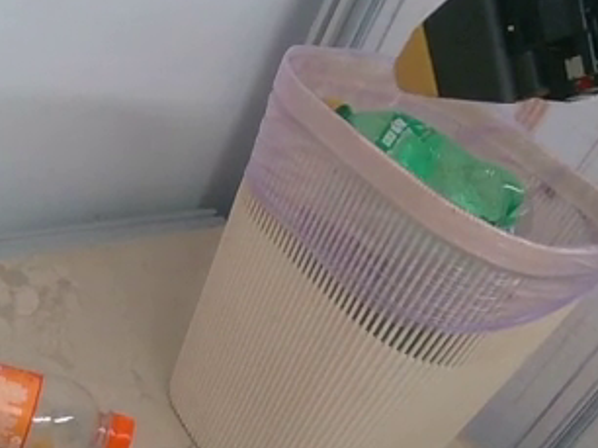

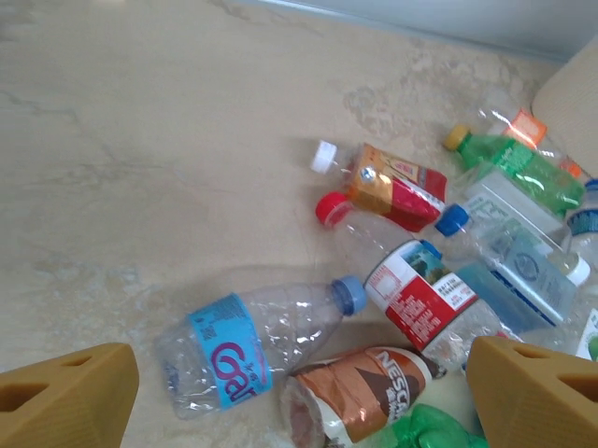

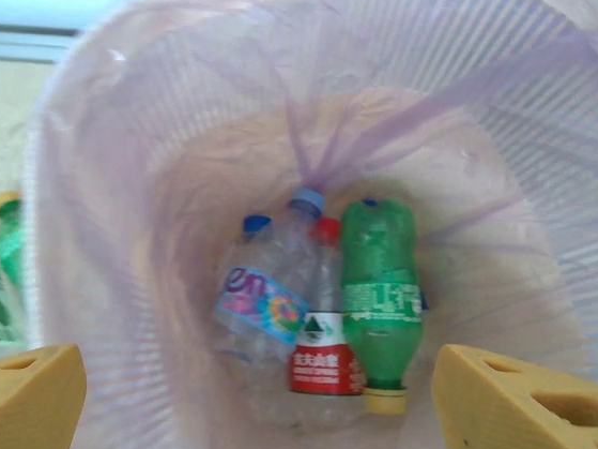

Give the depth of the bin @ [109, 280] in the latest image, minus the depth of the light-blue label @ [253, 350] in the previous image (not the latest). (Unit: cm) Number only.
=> -6.8
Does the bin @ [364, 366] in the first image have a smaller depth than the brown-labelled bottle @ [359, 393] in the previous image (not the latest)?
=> Nope.
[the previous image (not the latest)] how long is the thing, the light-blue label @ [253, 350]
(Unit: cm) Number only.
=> 6.7
